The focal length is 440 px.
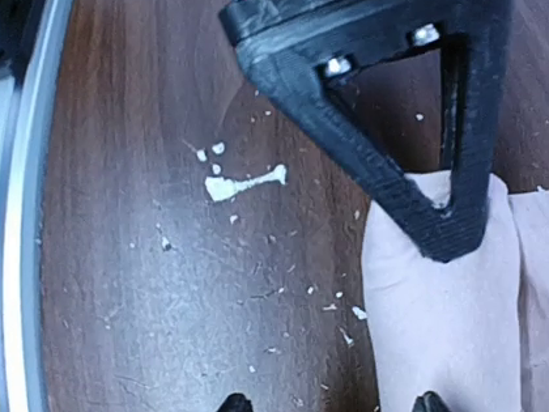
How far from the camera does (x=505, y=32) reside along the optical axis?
8.4 centimetres

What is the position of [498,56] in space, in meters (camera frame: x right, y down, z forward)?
(0.050, -0.034, 0.088)

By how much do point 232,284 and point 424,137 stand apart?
0.092m

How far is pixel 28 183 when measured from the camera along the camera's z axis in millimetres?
188

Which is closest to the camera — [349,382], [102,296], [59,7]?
[349,382]

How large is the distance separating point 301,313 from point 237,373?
0.102ft

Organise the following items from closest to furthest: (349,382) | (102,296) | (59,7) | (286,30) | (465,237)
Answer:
(286,30) < (465,237) < (349,382) < (102,296) < (59,7)

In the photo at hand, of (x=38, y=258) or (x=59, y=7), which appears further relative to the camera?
(x=59, y=7)

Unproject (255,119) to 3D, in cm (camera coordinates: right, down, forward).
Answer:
(-0.8, -3.5, 17.9)

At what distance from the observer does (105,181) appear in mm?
181

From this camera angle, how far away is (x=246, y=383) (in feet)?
0.481

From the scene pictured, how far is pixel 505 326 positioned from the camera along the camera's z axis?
10.8cm

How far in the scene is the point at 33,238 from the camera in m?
0.179

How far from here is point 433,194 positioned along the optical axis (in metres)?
0.116

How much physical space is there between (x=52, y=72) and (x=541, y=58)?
0.245 m

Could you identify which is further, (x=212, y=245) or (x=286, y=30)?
(x=212, y=245)

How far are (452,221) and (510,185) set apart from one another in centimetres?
6.2

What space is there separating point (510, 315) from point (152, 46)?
18.9 centimetres

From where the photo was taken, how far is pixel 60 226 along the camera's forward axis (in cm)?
17.7

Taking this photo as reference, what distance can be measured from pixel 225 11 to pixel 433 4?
45 mm

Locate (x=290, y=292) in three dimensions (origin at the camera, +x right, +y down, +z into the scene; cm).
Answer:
(0.5, 3.0, 15.5)

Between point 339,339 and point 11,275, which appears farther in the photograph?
point 11,275

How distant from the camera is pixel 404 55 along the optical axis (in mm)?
96
